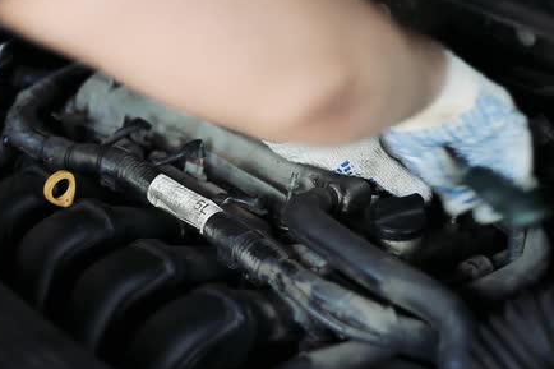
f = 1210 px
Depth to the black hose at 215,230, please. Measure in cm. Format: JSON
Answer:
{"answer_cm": 100.6}
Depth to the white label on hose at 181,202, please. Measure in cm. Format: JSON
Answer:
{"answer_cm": 105.1}
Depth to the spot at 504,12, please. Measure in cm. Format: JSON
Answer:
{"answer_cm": 89.5}
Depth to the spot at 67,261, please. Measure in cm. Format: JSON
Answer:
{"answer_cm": 100.7}
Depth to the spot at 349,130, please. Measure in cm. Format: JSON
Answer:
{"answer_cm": 85.9}
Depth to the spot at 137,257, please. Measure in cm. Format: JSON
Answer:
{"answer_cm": 97.9}
